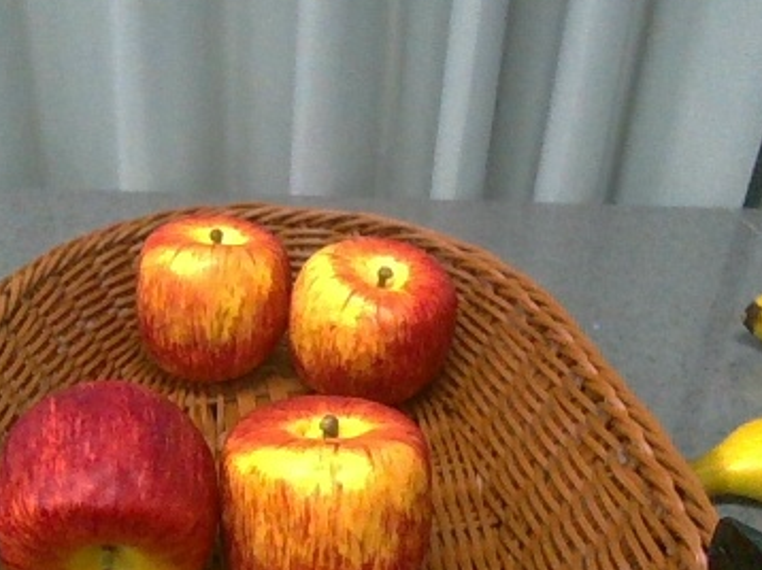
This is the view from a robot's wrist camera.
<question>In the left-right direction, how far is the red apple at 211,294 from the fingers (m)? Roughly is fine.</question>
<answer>Roughly 0.03m to the left for the red apple at 211,294.</answer>
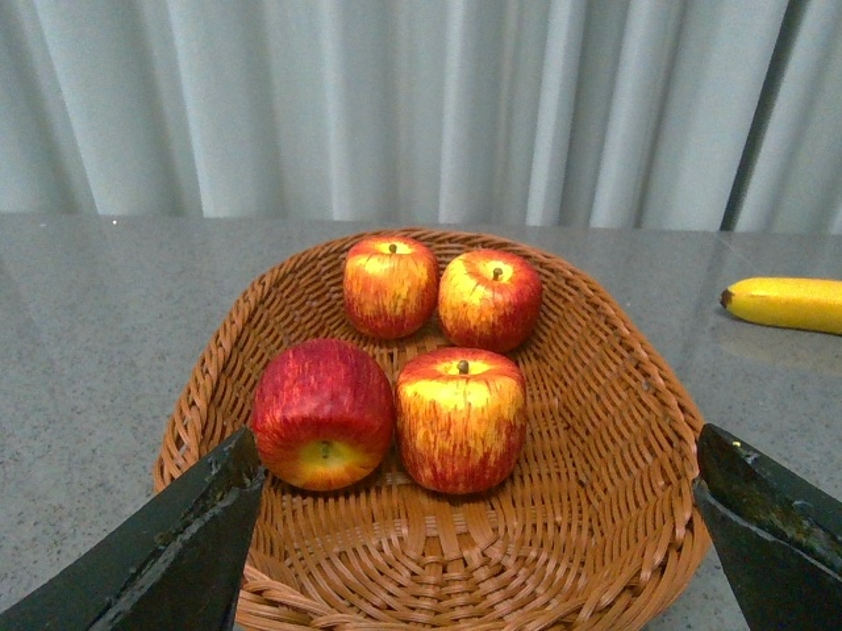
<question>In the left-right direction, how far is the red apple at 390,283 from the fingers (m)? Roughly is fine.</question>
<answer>Roughly 0.03m to the left for the red apple at 390,283.</answer>
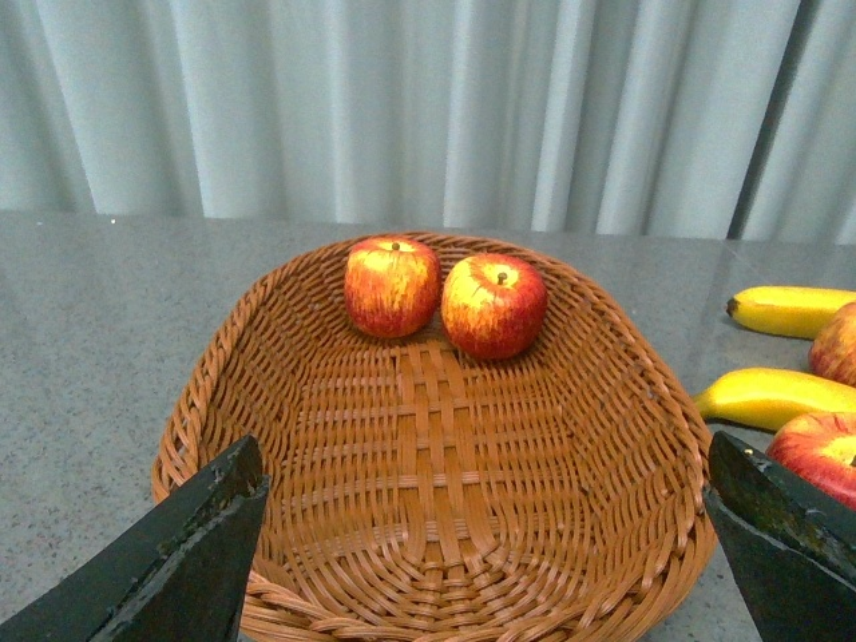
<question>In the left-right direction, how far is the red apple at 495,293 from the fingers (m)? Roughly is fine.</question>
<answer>Roughly 0.03m to the right for the red apple at 495,293.</answer>
